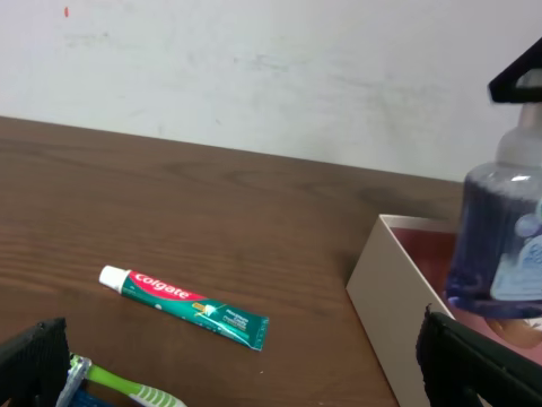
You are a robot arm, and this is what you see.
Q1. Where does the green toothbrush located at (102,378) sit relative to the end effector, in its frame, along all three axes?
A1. left: 8.9 centimetres, then down: 13.8 centimetres, then forward: 9.6 centimetres

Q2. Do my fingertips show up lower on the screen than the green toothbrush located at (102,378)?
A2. no

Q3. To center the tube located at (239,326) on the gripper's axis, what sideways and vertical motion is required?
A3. right: 0.3 centimetres, then down: 14.7 centimetres

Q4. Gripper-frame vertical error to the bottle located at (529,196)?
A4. down: 2.3 centimetres

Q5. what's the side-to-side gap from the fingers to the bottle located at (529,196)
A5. right: 18.4 centimetres

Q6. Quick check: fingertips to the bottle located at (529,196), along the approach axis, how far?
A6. 13.7 centimetres

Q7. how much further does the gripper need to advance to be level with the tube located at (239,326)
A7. 15.2 centimetres

